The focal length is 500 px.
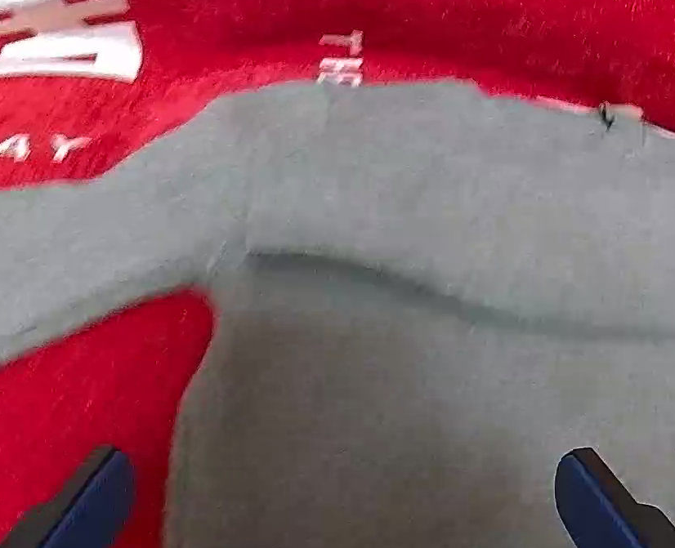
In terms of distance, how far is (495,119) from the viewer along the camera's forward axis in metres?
0.32

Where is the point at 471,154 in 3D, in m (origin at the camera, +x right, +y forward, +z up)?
(0.078, 0.282, 0.070)

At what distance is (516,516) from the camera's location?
14.8 cm

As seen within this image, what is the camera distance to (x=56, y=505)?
77 mm

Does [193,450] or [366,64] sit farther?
[366,64]

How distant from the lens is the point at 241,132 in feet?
0.90

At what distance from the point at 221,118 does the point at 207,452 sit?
201mm

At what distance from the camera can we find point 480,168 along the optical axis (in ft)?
0.90

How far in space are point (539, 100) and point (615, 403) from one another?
279 mm

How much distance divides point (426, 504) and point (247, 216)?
0.467ft

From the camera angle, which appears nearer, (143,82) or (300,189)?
(300,189)

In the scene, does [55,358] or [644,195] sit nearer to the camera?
[55,358]

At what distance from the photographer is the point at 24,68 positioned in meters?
0.37

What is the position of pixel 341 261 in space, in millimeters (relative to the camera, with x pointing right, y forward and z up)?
(2, 208, 5)

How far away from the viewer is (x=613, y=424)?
170 millimetres

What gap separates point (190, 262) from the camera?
202mm

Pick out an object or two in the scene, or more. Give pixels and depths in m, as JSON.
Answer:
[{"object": "sweater", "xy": [461, 401], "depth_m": 0.174}]

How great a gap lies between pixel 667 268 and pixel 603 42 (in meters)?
0.19
